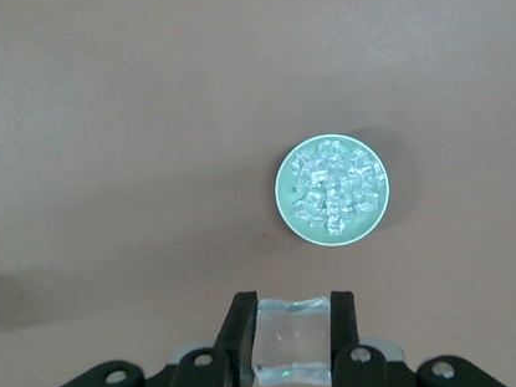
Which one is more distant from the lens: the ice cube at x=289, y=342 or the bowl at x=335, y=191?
bowl
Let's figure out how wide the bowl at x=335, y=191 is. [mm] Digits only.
136
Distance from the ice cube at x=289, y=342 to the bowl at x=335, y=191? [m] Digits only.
0.443
